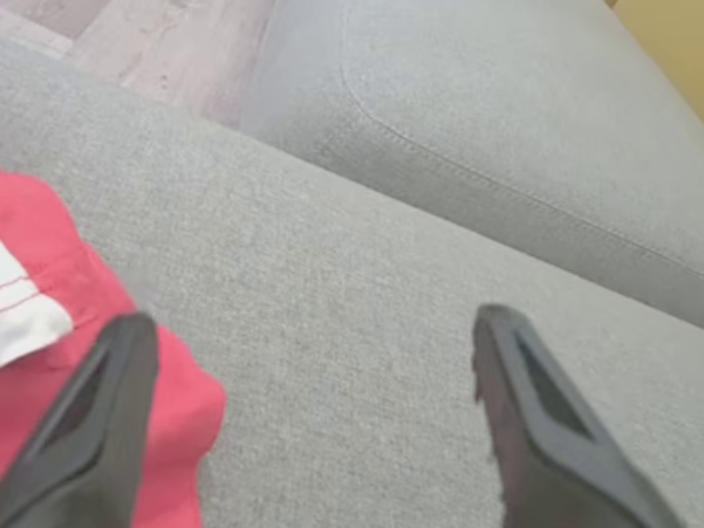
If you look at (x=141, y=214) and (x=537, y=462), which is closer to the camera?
(x=537, y=462)

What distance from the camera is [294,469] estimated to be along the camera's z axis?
257mm

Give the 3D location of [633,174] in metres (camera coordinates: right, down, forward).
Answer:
(0.255, -0.082, 0.749)

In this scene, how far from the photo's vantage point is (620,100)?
2.977 feet

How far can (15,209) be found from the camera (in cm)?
20.6

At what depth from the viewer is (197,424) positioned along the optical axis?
22.5 cm

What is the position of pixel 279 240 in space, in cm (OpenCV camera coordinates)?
(-3.3, -1.1, 35.8)

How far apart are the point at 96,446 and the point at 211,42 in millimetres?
1438

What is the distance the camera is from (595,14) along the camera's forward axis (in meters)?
1.300

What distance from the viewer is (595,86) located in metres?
0.881

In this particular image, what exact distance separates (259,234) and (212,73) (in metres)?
1.052

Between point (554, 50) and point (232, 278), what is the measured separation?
27.99 inches

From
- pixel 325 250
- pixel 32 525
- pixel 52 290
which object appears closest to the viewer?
pixel 32 525

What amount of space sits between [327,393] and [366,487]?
0.128 ft

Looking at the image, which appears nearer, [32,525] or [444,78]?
[32,525]

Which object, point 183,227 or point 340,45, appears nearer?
point 183,227

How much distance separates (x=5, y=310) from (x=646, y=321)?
0.397m

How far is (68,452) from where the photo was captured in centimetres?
7.8

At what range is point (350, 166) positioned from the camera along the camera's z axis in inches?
25.46

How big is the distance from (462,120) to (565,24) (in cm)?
49.0

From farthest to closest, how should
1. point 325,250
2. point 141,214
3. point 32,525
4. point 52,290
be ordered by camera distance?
point 325,250 > point 141,214 > point 52,290 > point 32,525

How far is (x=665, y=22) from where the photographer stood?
143.3cm

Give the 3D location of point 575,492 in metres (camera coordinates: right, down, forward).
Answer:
(0.021, 0.022, 0.078)
